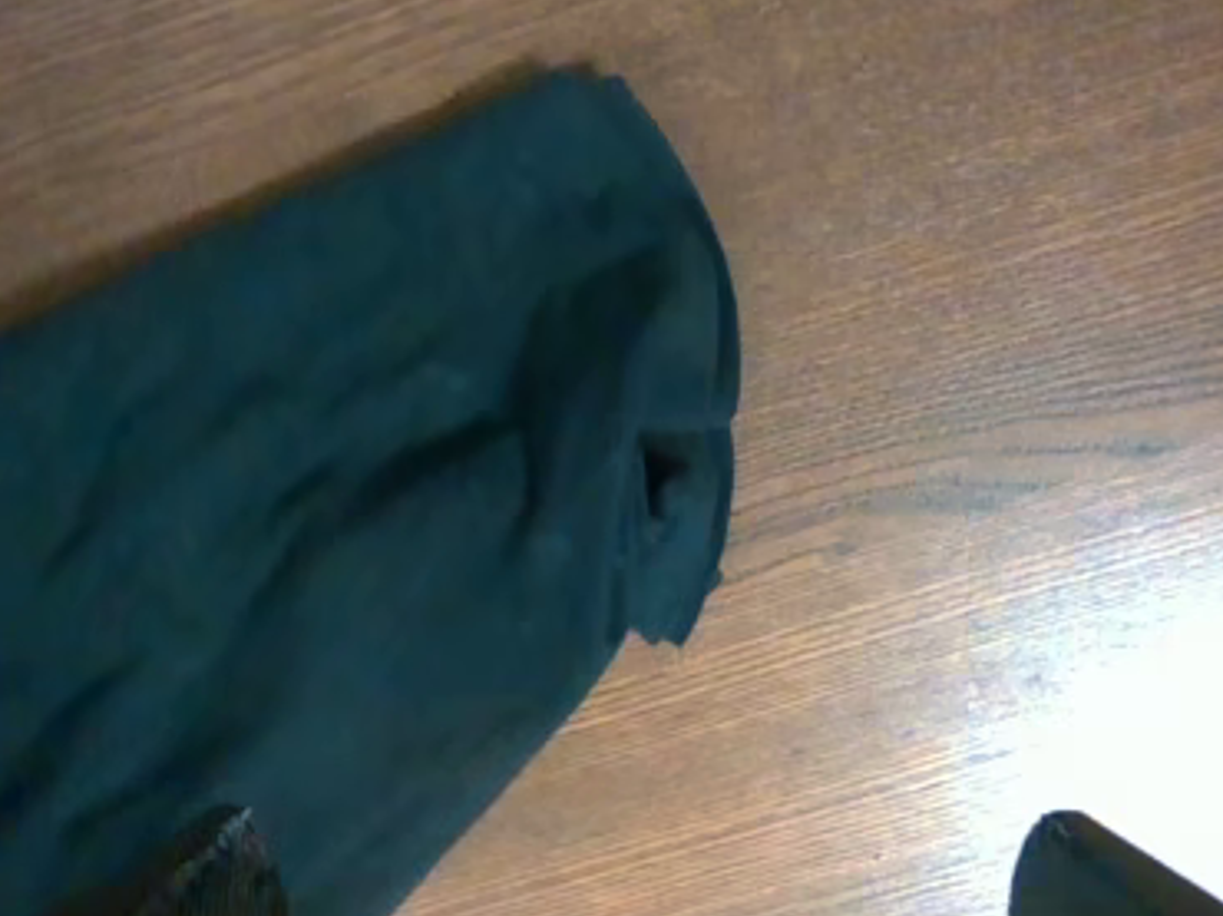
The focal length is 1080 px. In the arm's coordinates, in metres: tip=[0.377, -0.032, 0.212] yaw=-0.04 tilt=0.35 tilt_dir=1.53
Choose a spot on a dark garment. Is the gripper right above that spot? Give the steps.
Dark garment: pixel (242, 553)
Spot straight below the gripper: (644, 537)
Offset right in the image ≈ -0.117 m
Offset up in the image ≈ -0.007 m
Image right, in the arm's axes = (cos(yaw), sin(yaw)) = (cos(-0.04), sin(-0.04)) = (0.999, -0.040)
Image up, in the arm's axes = (-sin(yaw), cos(yaw)) = (0.040, 0.999)
Move = offset right × image right + offset up × image up = -0.117 × (0.999, -0.040) + (-0.007) × (0.040, 0.999) = (-0.117, -0.002) m
New position = tip + move = (0.377, -0.032) + (-0.117, -0.002) = (0.260, -0.034) m
Length of the move = √((-0.117)² + (-0.002)²) = 0.117 m
Lined up (within 0.02 m)? 0.117 ≥ 0.02, so no
